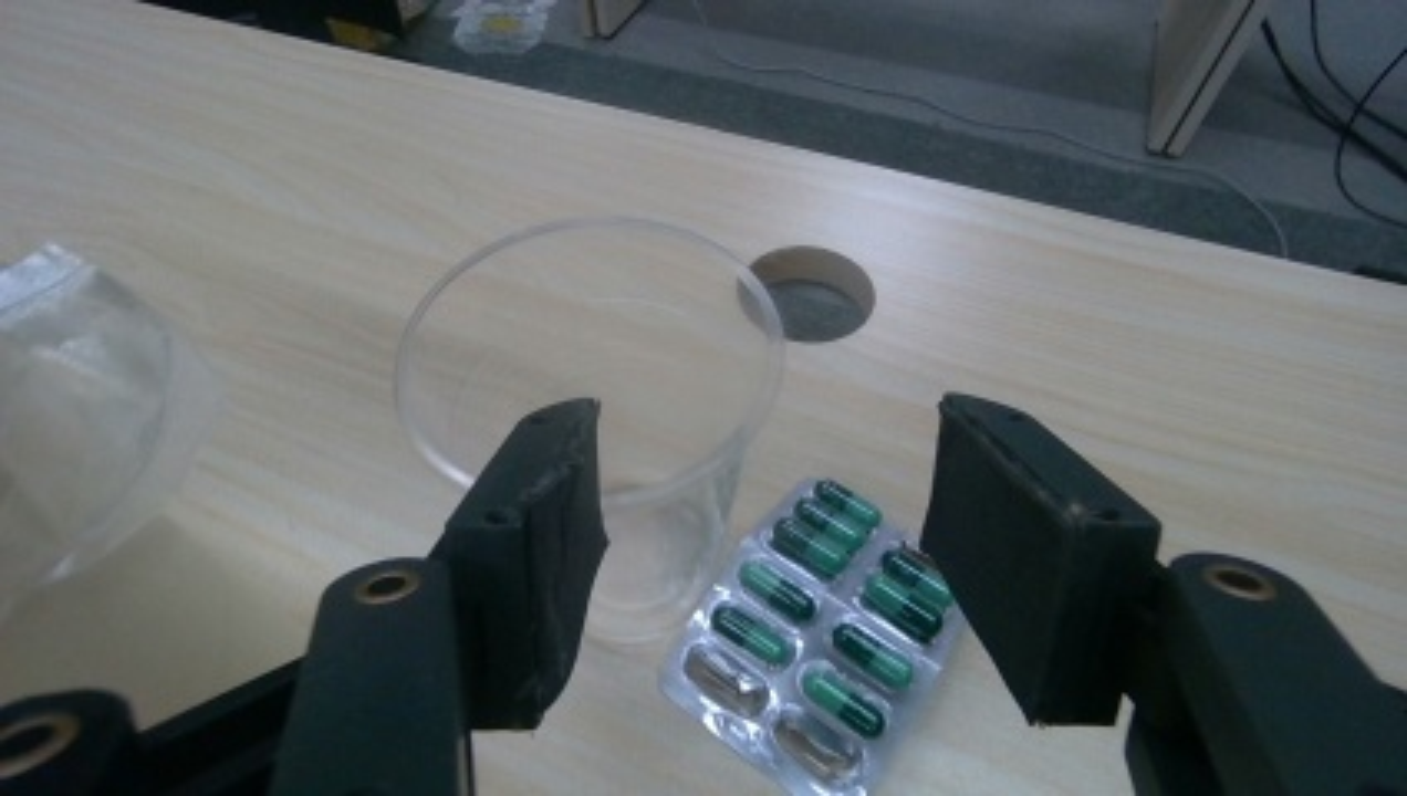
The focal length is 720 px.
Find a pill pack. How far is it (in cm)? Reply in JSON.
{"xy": [808, 655], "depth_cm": 17.8}
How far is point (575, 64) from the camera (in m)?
1.527
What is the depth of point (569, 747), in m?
0.179
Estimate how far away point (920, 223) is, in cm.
29.3
